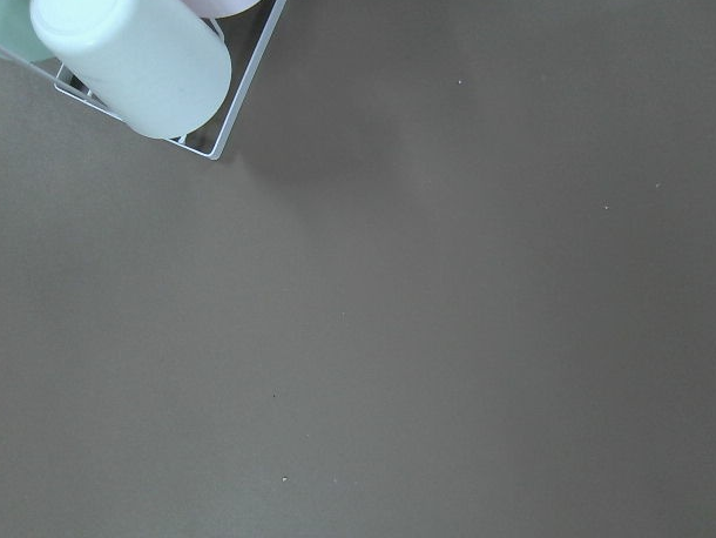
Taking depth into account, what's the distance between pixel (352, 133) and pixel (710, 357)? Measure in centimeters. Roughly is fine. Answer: 30 cm.
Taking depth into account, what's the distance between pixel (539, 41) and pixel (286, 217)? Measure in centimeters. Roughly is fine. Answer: 22 cm.
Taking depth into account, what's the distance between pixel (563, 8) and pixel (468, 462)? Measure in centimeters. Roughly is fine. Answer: 33 cm.
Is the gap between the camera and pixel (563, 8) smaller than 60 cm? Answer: Yes.
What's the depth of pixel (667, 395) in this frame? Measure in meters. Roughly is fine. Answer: 0.39 m.
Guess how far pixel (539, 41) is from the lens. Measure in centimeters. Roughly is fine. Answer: 39 cm.
